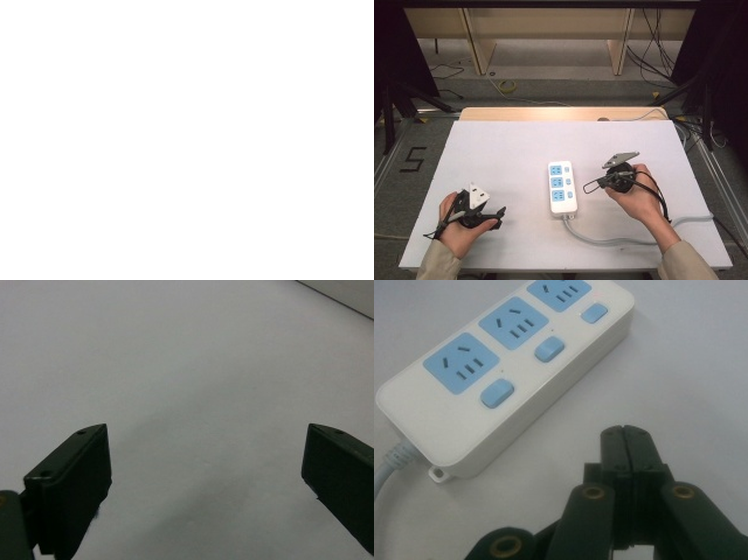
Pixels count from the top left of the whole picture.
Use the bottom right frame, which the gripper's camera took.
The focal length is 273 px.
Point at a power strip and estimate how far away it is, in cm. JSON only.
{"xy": [503, 360], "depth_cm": 16.4}
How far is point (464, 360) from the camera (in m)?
0.16
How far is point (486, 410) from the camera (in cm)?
15.2
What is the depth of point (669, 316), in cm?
22.1
